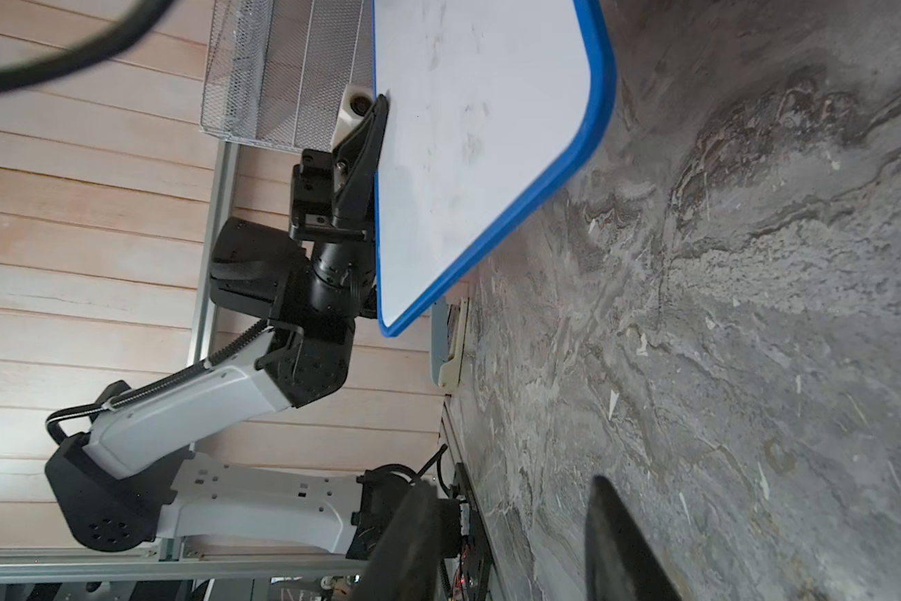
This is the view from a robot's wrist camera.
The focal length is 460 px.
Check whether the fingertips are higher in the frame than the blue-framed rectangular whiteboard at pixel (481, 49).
no
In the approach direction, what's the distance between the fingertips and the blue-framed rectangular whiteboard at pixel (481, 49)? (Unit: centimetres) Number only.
12.3
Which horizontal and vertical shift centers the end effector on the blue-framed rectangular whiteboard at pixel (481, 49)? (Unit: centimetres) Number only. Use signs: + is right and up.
(-1.4, 7.1)
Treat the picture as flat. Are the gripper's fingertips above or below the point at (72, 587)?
above
